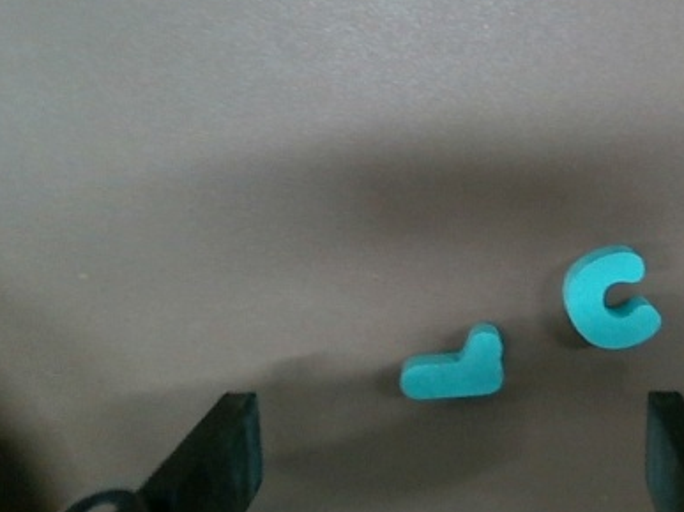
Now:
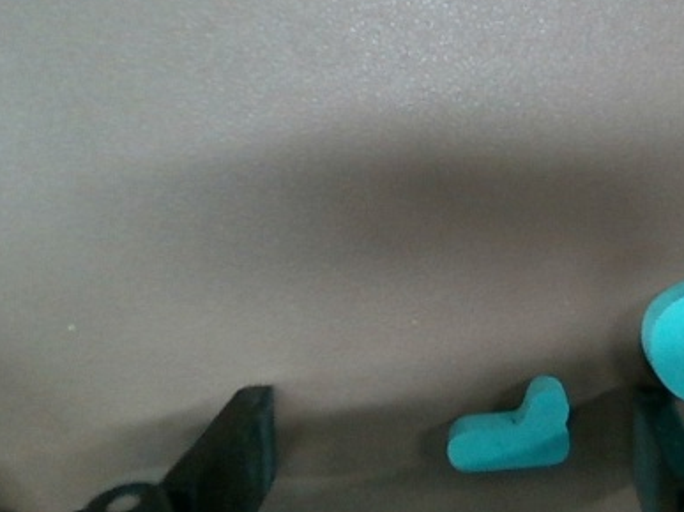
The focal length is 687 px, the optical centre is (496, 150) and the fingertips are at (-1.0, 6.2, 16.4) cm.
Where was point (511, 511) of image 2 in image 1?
[454, 426]
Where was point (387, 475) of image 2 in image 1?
[350, 404]
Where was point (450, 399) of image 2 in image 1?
[403, 340]
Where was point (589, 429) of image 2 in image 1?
[518, 364]
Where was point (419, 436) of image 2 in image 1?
[377, 371]
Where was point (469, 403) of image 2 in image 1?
[418, 343]
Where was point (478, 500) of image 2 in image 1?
[426, 418]
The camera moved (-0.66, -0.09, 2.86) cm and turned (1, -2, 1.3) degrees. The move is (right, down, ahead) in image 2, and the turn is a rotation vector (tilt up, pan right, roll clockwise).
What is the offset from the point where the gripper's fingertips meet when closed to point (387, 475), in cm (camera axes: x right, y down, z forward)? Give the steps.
Same point in image 1: (350, 404)
Lens distortion: small
Without the rotation = (350, 404) rotated by (-1, 2, -1.3) degrees = (380, 419)
Parallax in y = 419 - 475 = -56 px
Pixels from centre = 419 - 150 = 269 px
Depth = (focal length * move down - pixels from centre * move ahead) / parallax = (687 * (-0.09) - 269 * 2.86) / (-56) = (-61.83 - 769.34) / (-56) = -831.17 / (-56) = 14.8 cm
Right of the camera = (x - centre x) * depth / focal length = (387 - 496) * 14.8 / 687 = -2.3 cm
Down from the camera = (y - centre y) * depth / focal length = (475 - 150) * 14.8 / 687 = 7.0 cm
From the fingertips = (right, down, depth) - fingertips = (-2.3, 7.0, 14.8) - (-1.0, 6.2, 16.4) = (-1.3, 0.8, -1.6) cm
Between the fingers? yes
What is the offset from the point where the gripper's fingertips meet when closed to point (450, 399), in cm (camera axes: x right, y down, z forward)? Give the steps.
Same point in image 1: (403, 340)
Lens distortion: small
Without the rotation = (403, 340) rotated by (-1, 2, -1.3) degrees = (431, 354)
Parallax in y = 354 - 399 = -45 px
Pixels from centre = 354 - 150 = 204 px
Depth = (focal length * move down - pixels from centre * move ahead) / parallax = (687 * (-0.09) - 204 * 2.86) / (-45) = (-61.83 - 583.44) / (-45) = -645.27 / (-45) = 14.3 cm
Right of the camera = (x - centre x) * depth / focal length = (450 - 496) * 14.3 / 687 = -1.0 cm
Down from the camera = (y - centre y) * depth / focal length = (399 - 150) * 14.3 / 687 = 5.2 cm
From the fingertips = (right, down, depth) - fingertips = (-1.0, 5.2, 14.3) - (-1.0, 6.2, 16.4) = (0.0, -1.0, -2.1) cm
Between the fingers? maybe
